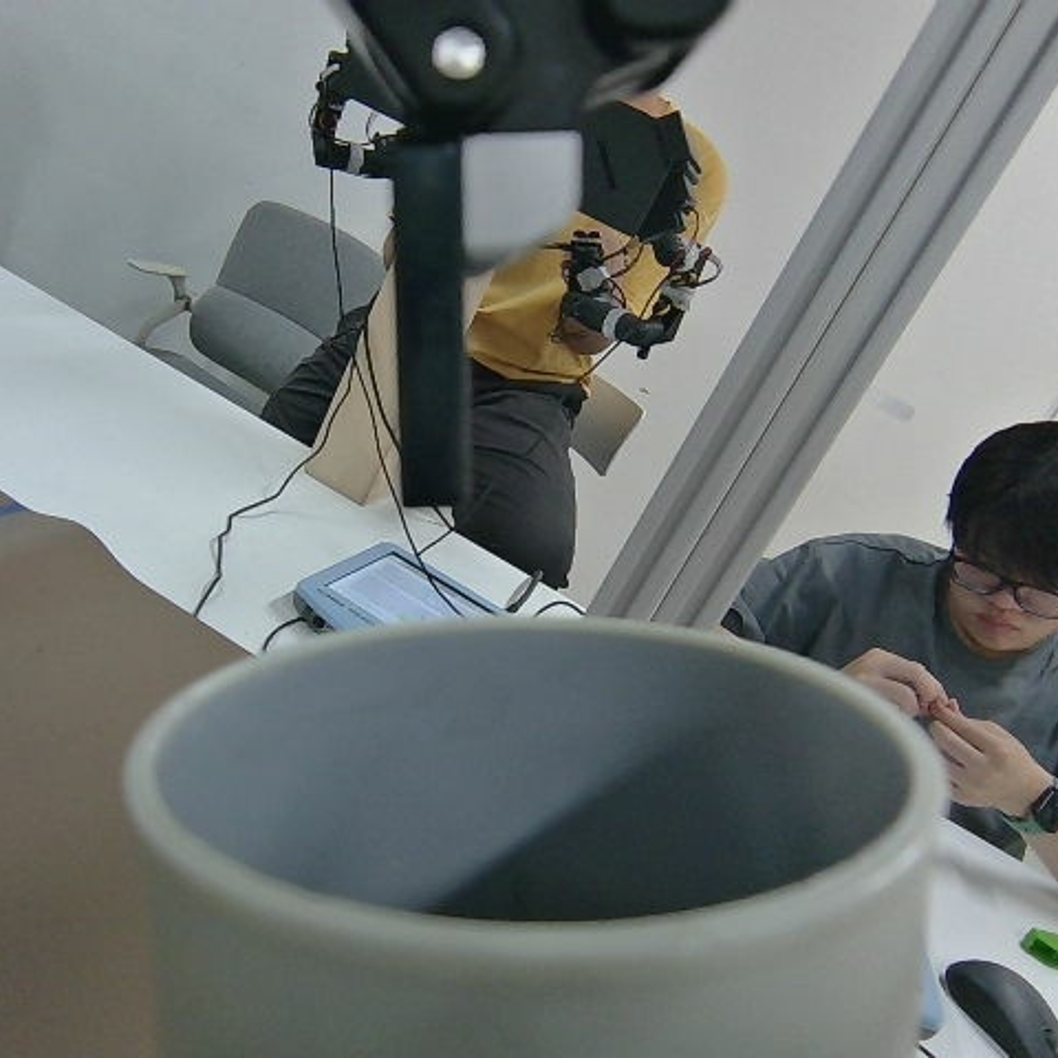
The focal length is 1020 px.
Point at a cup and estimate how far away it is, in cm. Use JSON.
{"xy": [477, 838], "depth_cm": 14.6}
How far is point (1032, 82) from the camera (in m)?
0.428
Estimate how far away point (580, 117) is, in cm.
20.2
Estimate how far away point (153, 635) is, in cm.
63.1
